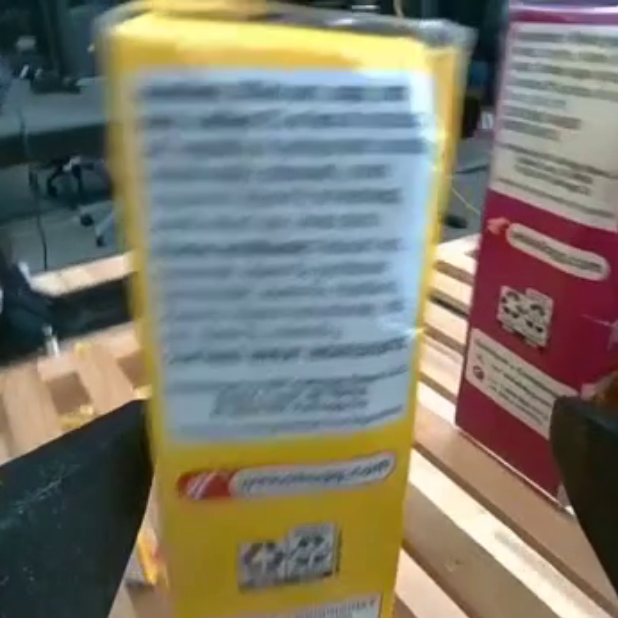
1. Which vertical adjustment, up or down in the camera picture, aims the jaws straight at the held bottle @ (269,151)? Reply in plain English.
I can't see the held bottle here.
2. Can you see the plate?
No.
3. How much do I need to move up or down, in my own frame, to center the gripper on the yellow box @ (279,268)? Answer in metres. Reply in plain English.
Jog 0.036 m up.
